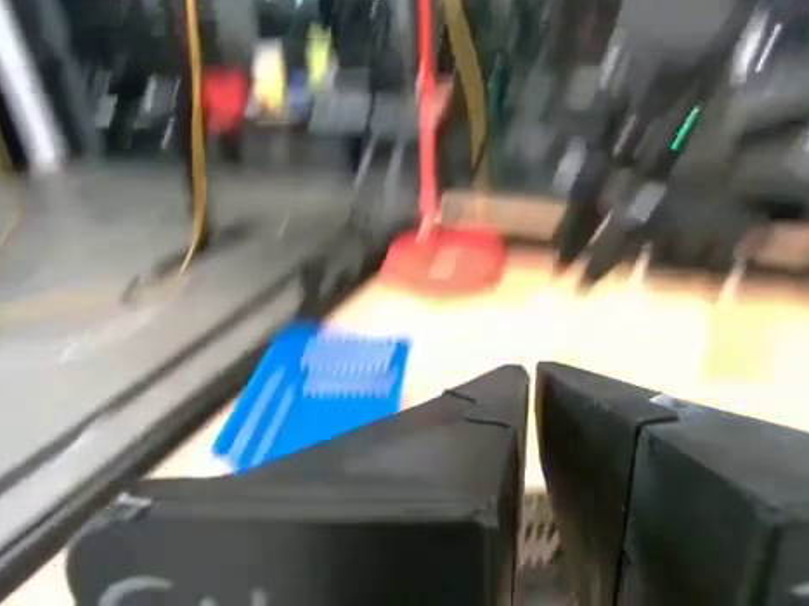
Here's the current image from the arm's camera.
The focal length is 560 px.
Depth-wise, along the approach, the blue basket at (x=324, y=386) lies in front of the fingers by 281 millimetres.
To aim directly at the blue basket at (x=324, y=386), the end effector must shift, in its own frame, down.
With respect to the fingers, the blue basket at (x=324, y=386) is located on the left.
